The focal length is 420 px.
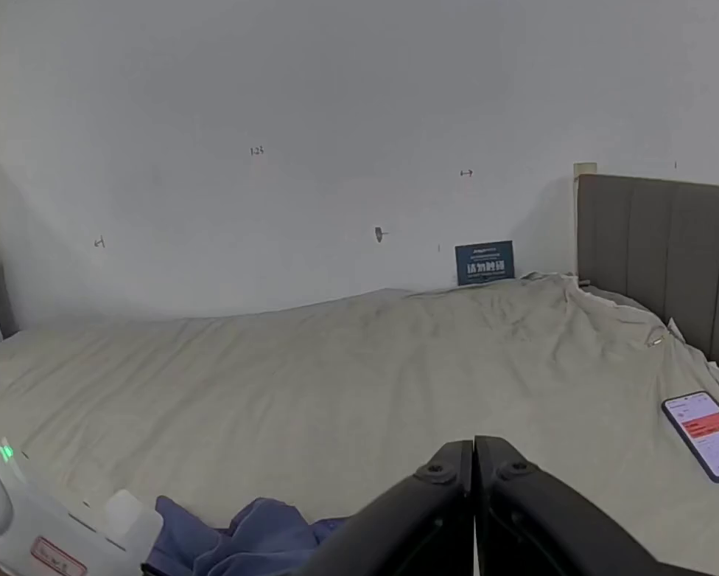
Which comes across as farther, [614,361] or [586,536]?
[614,361]

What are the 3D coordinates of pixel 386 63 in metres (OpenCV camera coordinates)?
(0.048, -0.636, 1.090)

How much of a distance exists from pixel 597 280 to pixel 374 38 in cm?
92.3

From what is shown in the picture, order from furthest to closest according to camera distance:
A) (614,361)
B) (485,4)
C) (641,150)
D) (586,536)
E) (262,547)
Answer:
1. (641,150)
2. (485,4)
3. (614,361)
4. (262,547)
5. (586,536)

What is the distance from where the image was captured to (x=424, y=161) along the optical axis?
115.8 cm

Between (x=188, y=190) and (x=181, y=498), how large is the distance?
3.209 feet

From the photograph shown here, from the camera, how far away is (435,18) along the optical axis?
3.403ft

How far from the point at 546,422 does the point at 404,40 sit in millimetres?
1062

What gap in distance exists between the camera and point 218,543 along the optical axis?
1.360 feet

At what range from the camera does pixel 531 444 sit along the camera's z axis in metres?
0.483

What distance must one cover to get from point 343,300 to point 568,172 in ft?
2.553

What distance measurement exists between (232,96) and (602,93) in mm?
1139

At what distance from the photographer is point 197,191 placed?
4.071 ft

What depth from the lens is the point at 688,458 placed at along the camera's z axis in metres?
0.364

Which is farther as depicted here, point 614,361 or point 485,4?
point 485,4

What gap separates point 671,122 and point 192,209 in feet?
5.194

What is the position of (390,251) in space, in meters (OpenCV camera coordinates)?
(0.091, -0.106, 1.237)

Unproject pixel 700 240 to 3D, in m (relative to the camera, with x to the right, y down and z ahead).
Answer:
(0.537, -0.071, 0.506)

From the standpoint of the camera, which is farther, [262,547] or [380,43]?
[380,43]

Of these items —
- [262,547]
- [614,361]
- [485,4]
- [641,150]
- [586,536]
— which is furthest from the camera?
[641,150]

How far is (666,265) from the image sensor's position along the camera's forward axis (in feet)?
2.035

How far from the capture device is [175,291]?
1.333 m

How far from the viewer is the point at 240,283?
1.304 metres
